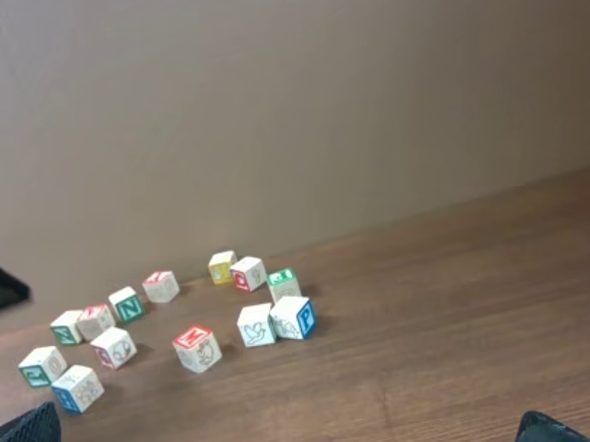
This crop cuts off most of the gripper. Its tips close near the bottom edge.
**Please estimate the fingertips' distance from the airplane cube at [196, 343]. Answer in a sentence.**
The separation between the fingertips and the airplane cube at [196, 343] measures 14.0 in.

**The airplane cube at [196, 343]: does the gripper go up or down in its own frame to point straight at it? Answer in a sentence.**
To aim directly at the airplane cube at [196, 343], the end effector must shift, in its own frame, down.

